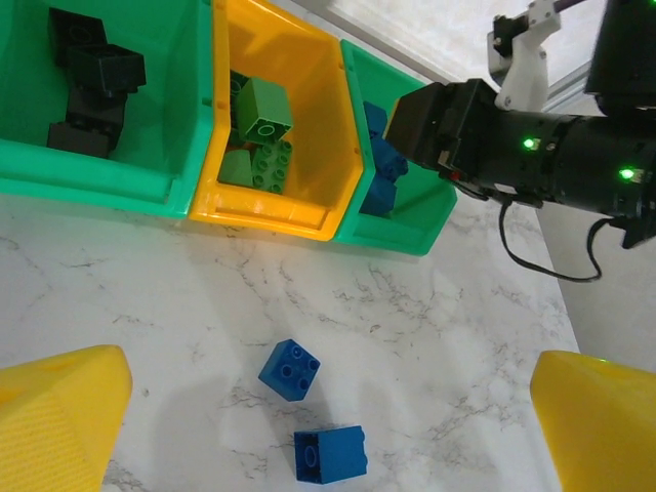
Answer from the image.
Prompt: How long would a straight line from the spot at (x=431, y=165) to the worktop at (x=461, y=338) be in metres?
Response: 0.232

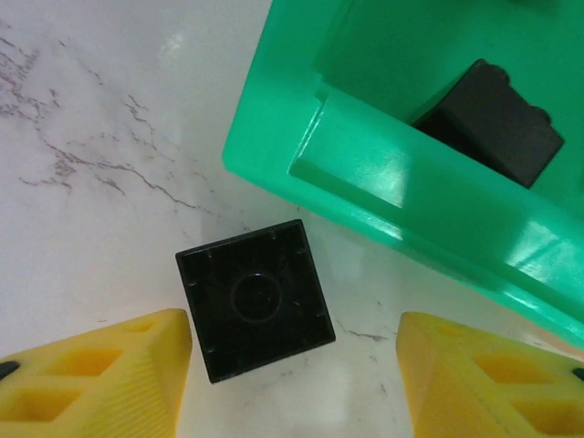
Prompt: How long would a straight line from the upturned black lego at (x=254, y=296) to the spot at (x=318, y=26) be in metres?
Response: 0.060

